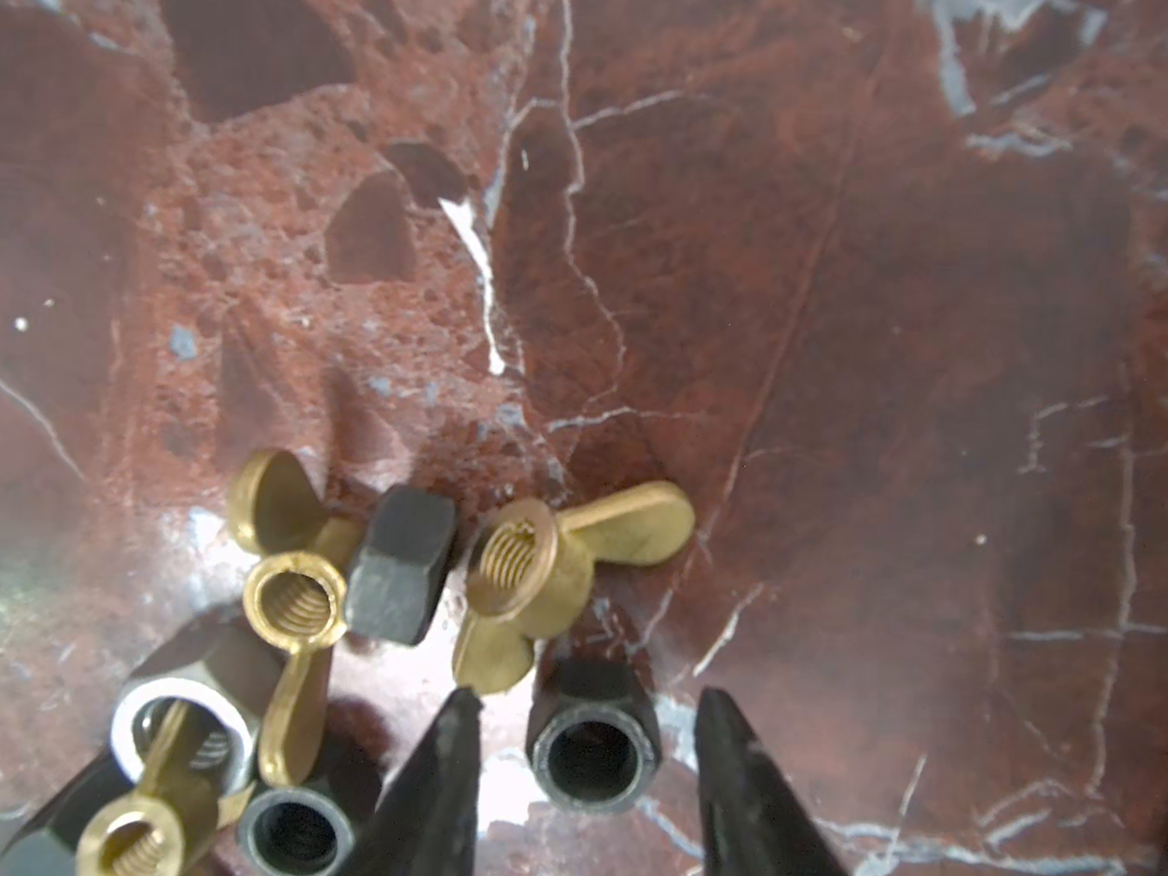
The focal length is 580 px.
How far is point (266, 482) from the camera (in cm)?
8.1
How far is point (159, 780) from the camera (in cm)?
9.1
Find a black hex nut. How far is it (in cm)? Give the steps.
Position in the image: (398, 575)
Edge pixels: (359, 551), (443, 579)
Apparent size = √((443 − 359)² + (579 − 551)²) = 89 px
Actual size ≈ 1.2 cm
Depth = focal length × actual size / apparent size = 580 × 1.2 / 89 = 7.8 cm
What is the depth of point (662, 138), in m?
0.089
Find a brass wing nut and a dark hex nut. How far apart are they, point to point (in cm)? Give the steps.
Brass wing nut: pixel (542, 549), depth ≈ 8.5 cm
Dark hex nut: pixel (581, 764), depth ≈ 10.2 cm
Difference across the image ≈ 4.0 cm
Depth difference = 10.2 − 8.5 = 1.7 cm
Total distance = √(difference across the image² + depth difference²) = √(4.0² + 1.7²) = 4.3 cm
